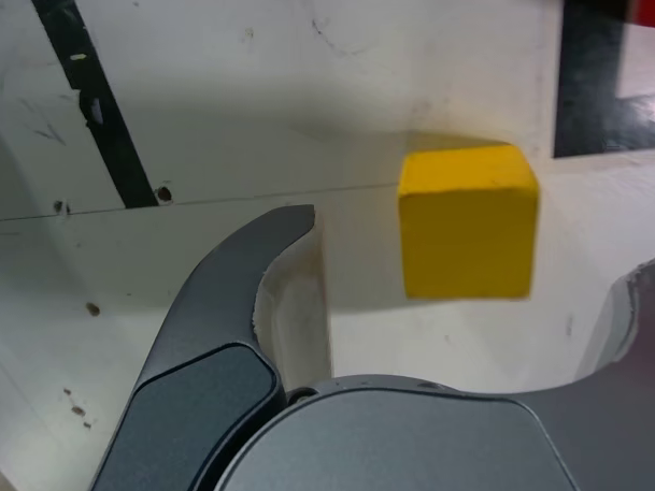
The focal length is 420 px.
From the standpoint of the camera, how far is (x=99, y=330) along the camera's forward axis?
257mm

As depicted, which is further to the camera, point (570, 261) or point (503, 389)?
point (503, 389)

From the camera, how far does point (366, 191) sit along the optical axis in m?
0.171

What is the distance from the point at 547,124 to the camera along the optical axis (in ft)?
0.473

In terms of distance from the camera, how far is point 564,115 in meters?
0.142

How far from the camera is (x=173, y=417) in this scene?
6.4 cm

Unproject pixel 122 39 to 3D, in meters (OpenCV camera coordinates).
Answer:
(-0.081, -0.081, 0.163)

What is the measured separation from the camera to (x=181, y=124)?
0.175 metres

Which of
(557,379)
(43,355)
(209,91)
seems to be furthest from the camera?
(43,355)

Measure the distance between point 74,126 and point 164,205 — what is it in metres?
0.052

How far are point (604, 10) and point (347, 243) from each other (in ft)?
0.384

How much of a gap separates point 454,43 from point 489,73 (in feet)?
0.051

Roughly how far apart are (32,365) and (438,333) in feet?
0.938

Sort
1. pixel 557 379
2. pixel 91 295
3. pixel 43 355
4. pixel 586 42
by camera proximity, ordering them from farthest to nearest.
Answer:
pixel 43 355
pixel 91 295
pixel 557 379
pixel 586 42

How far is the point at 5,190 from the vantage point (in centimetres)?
21.7

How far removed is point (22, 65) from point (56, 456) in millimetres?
335

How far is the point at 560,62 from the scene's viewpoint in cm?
13.5

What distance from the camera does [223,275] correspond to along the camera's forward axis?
0.089 m

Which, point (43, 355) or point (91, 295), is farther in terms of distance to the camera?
point (43, 355)

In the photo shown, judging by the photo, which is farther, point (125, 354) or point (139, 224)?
point (125, 354)

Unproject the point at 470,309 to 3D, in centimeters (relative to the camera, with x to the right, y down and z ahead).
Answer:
(6.4, 2.9, 18.8)

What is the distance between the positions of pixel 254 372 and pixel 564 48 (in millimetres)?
136

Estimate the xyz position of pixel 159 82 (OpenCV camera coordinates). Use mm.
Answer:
(-68, -66, 168)
